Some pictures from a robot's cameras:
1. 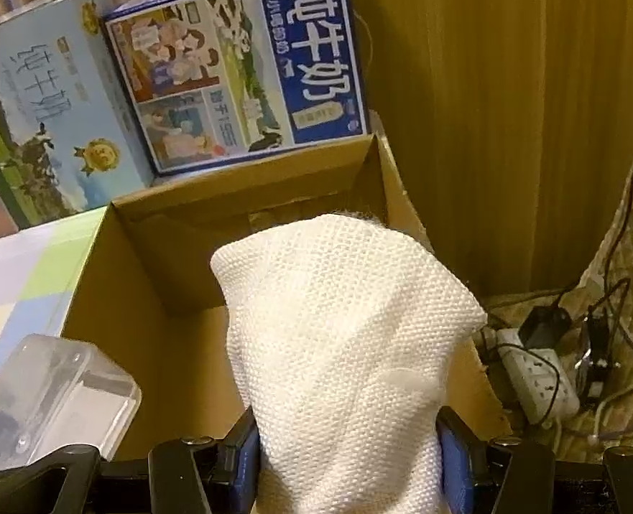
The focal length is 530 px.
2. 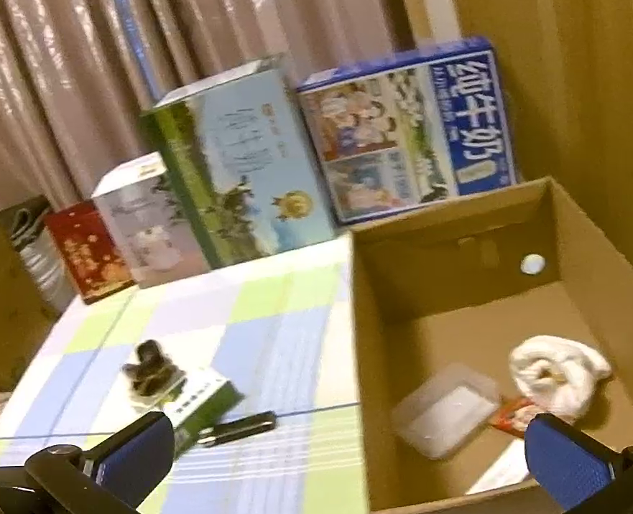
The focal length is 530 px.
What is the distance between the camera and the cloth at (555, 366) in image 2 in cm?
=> approximately 39.6 centimetres
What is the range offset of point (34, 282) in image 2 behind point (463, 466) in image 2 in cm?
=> approximately 117.4 centimetres
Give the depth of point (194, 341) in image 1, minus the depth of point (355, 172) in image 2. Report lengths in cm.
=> -33.7 centimetres
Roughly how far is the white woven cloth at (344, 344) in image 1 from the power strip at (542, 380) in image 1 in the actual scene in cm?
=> approximately 62.1 centimetres
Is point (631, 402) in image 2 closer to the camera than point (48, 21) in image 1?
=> yep
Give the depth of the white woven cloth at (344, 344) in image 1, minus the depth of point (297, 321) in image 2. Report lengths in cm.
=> -53.7 centimetres
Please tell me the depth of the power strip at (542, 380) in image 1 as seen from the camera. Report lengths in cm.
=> approximately 64.5 centimetres
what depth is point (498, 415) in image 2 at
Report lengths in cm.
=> approximately 42.7 centimetres
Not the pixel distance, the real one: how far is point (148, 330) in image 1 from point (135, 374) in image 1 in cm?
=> approximately 5.4 centimetres
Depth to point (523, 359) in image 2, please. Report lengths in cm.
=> approximately 42.0 centimetres
